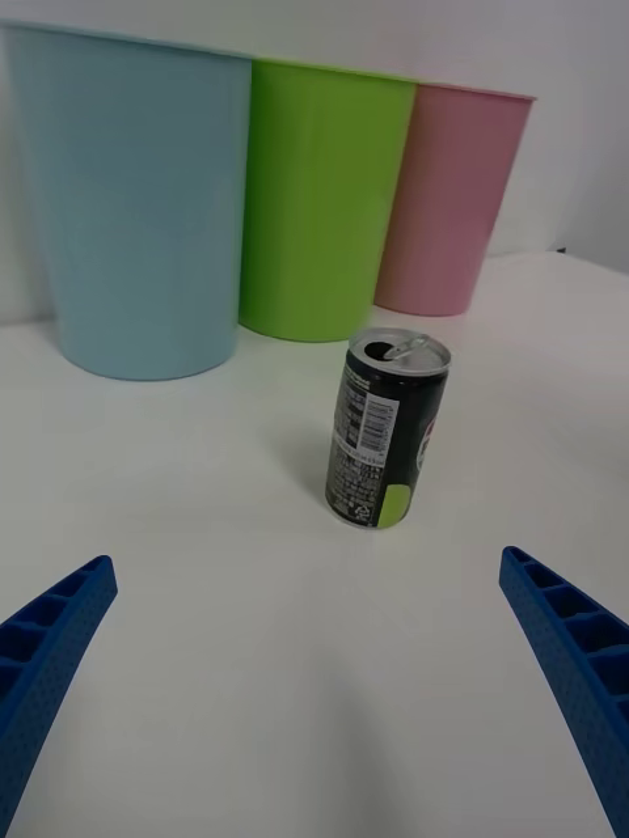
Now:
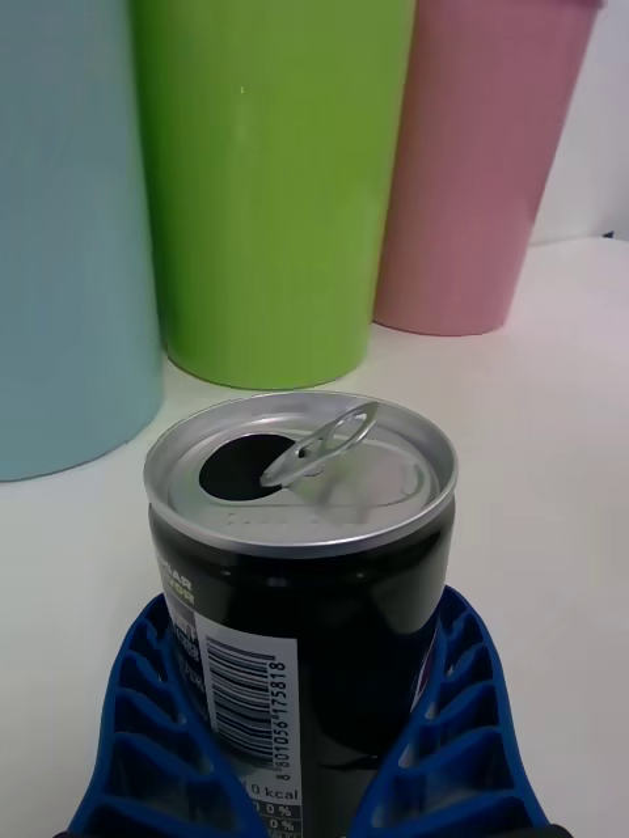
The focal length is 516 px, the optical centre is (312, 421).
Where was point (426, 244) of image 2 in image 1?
[414, 251]
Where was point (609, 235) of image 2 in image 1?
[562, 250]
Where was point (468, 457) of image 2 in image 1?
hidden
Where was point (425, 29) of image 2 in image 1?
[419, 113]
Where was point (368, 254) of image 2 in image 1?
[377, 256]
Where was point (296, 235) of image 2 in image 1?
[334, 241]
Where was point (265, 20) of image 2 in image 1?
[328, 119]
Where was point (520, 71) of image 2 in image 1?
[479, 142]
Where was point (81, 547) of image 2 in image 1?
[212, 414]
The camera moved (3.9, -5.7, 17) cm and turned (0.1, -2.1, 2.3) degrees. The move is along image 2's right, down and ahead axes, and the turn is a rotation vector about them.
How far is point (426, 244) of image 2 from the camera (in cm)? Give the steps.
Same point in image 1: (414, 251)
Lens distortion: small
Without the rotation = (414, 251) rotated by (-0.1, 2.1, -2.3) degrees = (427, 246)
Parallax in y = 246 - 244 = 2 px, too small to triangulate
Depth ≈ 38.6 cm
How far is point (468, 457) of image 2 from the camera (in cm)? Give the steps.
Same point in image 1: hidden, so can't triangulate
Depth ≈ 29.0 cm
